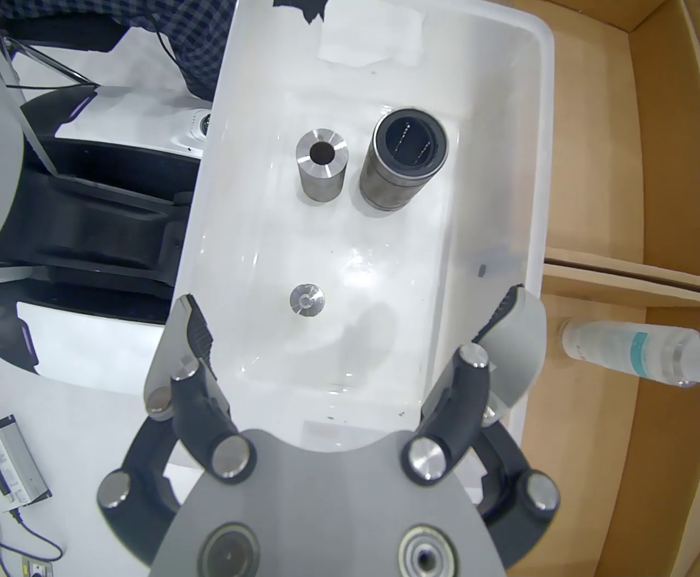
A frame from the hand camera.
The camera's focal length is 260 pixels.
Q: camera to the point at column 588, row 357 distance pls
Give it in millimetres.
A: That's 208mm.
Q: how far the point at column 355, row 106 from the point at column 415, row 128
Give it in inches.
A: It comes to 3.7in.
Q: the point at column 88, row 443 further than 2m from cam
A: no
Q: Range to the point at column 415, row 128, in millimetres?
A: Around 176mm.
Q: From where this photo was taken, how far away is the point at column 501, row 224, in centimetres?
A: Roughly 17.1cm.
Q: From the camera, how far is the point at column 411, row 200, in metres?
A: Estimated at 0.241m.
